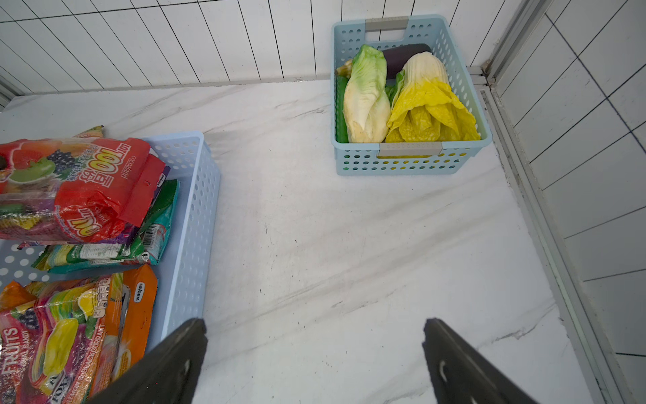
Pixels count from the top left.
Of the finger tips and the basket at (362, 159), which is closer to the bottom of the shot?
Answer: the finger tips
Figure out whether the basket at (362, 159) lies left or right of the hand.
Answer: right
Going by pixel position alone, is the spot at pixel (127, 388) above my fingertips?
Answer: no
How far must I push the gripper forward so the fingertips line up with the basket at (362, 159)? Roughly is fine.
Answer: roughly 26 centimeters
